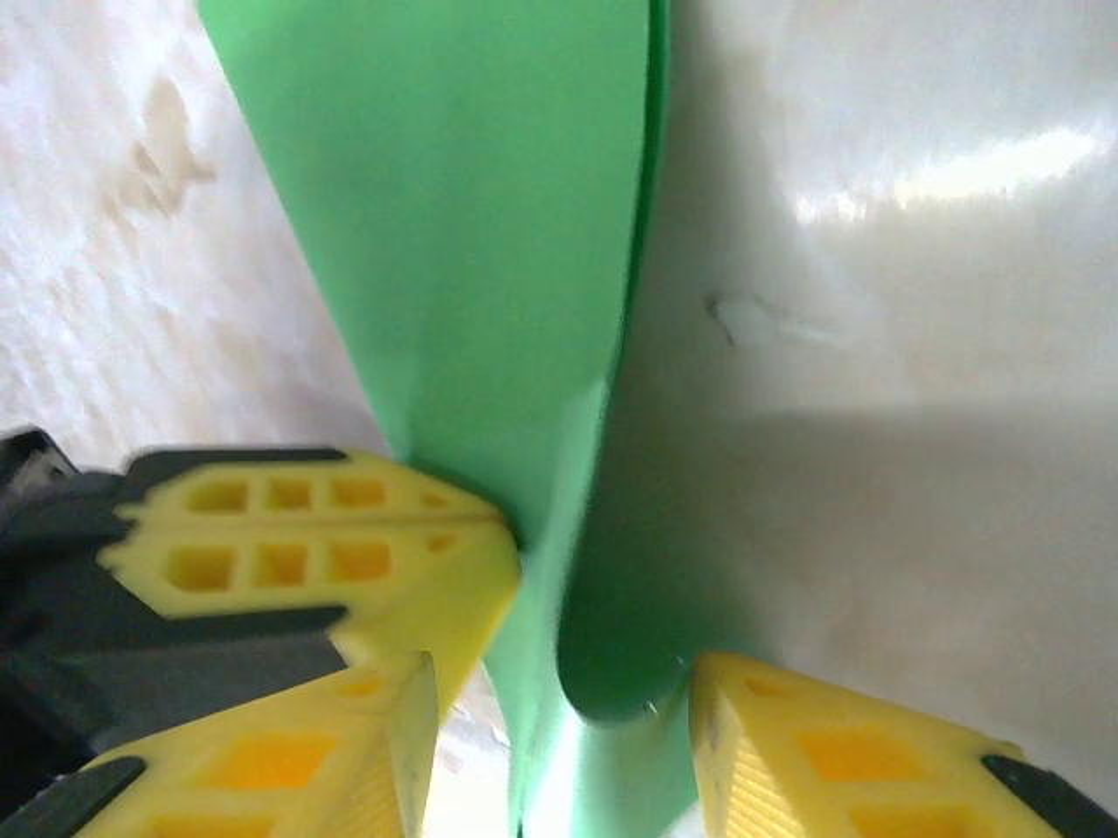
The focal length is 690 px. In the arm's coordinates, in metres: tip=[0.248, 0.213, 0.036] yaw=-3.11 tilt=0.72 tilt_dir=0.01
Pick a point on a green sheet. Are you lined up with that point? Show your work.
Green sheet: at (460, 149)
Going straight down, the gripper lands at: (672, 589)
Gap right in the picture ≈ -0.043 m
Gap up in the picture ≈ 0.065 m
Picture right, in the arm's axes = (cos(yaw), sin(yaw)) = (cos(-3.11), sin(-3.11)) = (-1.000, -0.032)
Picture up, in the arm's axes = (-sin(yaw), cos(yaw)) = (0.032, -1.000)
Move = gap right × picture right + gap up × picture up = -0.043 × (-1.000, -0.032) + 0.065 × (0.032, -1.000) = (0.045, -0.064) m
Goal = tip + move = (0.248, 0.213) + (0.045, -0.064) = (0.293, 0.149) m
Length of the move = √(0.045² + (-0.064)²) = 0.078 m
Lined up (within 0.02 m)? 0.078 ≥ 0.02, so no
